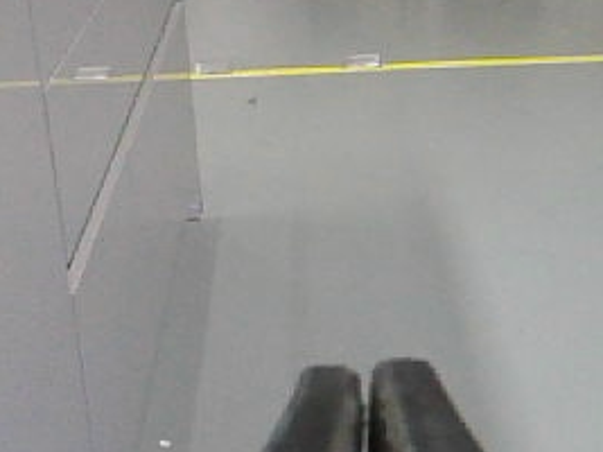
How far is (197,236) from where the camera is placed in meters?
2.313

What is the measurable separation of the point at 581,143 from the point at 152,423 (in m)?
1.379

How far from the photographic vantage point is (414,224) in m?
2.313

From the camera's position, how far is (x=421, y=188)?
97.17 inches

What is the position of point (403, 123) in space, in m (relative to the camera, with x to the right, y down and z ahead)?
(0.260, -0.265, 2.848)

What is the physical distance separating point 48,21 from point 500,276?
123.7 cm

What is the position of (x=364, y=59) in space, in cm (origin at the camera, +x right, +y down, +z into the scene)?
(19.0, -50.5, 335.7)

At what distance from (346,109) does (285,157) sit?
1.161ft

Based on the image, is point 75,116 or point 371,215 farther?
point 371,215

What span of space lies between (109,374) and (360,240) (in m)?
1.015

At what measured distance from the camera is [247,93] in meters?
3.121

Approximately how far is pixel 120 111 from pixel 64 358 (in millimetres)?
448

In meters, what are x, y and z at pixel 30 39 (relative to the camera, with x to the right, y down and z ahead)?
(-0.240, -0.165, 0.995)

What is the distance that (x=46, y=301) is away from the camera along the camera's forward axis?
1.031 metres

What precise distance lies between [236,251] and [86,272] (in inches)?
41.12

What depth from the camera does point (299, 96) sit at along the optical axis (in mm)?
3076

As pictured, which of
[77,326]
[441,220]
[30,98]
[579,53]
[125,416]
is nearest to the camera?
[30,98]

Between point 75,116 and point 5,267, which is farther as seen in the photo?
point 75,116

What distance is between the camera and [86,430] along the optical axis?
1186 millimetres

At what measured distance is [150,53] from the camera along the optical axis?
67.43 inches

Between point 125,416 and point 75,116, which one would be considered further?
point 125,416

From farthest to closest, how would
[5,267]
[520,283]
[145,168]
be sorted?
1. [520,283]
2. [145,168]
3. [5,267]

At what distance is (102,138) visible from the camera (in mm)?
1329
